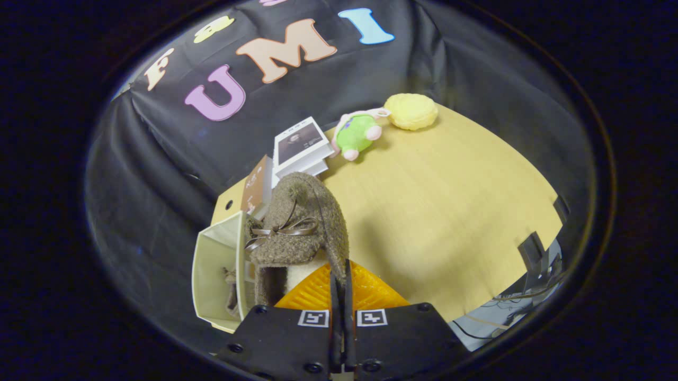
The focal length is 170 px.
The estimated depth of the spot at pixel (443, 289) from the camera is 9.4 in.
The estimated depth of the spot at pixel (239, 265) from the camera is 8.2 in.
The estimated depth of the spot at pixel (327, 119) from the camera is 29.4 in.
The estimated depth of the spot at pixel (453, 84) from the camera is 22.1 in.
